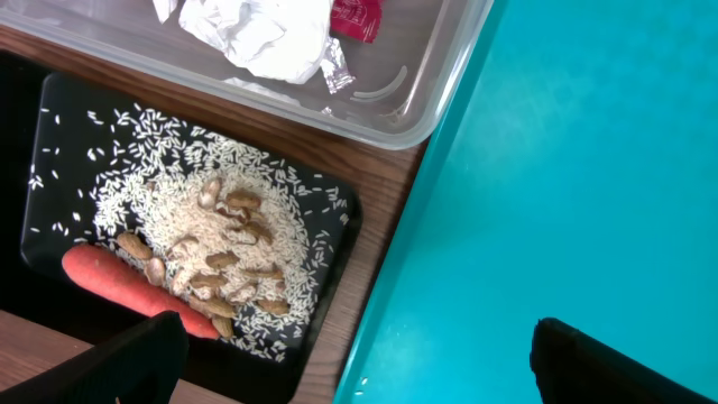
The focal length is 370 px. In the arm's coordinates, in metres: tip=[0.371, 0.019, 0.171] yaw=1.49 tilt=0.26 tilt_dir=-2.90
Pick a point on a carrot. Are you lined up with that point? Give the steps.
Carrot: at (112, 279)
Where the gripper would land: (379, 199)
Gap right in the picture ~ -0.204 m
Gap up in the picture ~ -0.066 m
Picture right, in the arm's axes = (cos(yaw), sin(yaw)) = (cos(1.49), sin(1.49)) = (0.081, 0.997)
Picture up, in the arm's axes = (-sin(yaw), cos(yaw)) = (-0.997, 0.081)
Move = gap right * picture right + gap up * picture up = -0.204 * (0.081, 0.997) + (-0.066) * (-0.997, 0.081) = (0.049, -0.209) m
Goal = tip + move = (0.371, 0.019) + (0.049, -0.209) = (0.420, -0.190) m
Distance to move = sqrt(0.049**2 + (-0.209)**2) = 0.215 m
Lined up (within 0.02 m)? 0.215 >= 0.02, so no
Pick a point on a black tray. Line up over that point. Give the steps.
Black tray: at (336, 279)
Where the gripper would land: (379, 199)
Gap right in the picture ~ -0.032 m
Gap up in the picture ~ -0.065 m
Picture right, in the arm's axes = (cos(yaw), sin(yaw)) = (cos(1.49), sin(1.49)) = (0.081, 0.997)
Picture up, in the arm's axes = (-sin(yaw), cos(yaw)) = (-0.997, 0.081)
Move = gap right * picture right + gap up * picture up = -0.032 * (0.081, 0.997) + (-0.065) * (-0.997, 0.081) = (0.062, -0.037) m
Goal = tip + move = (0.371, 0.019) + (0.062, -0.037) = (0.433, -0.018) m
Distance to move = sqrt(0.062**2 + (-0.037)**2) = 0.072 m
Lined up already (within 0.02 m)? 0.072 >= 0.02, so no
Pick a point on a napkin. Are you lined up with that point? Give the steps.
Napkin: at (264, 33)
Where the gripper would land: (379, 199)
Gap right in the picture ~ -0.063 m
Gap up in the picture ~ 0.102 m
Picture right, in the arm's axes = (cos(yaw), sin(yaw)) = (cos(1.49), sin(1.49)) = (0.081, 0.997)
Picture up, in the arm's axes = (-sin(yaw), cos(yaw)) = (-0.997, 0.081)
Move = gap right * picture right + gap up * picture up = -0.063 * (0.081, 0.997) + 0.102 * (-0.997, 0.081) = (-0.107, -0.055) m
Goal = tip + move = (0.371, 0.019) + (-0.107, -0.055) = (0.264, -0.036) m
Distance to move = sqrt((-0.107)**2 + (-0.055)**2) = 0.120 m
Lined up (within 0.02 m)? 0.120 >= 0.02, so no
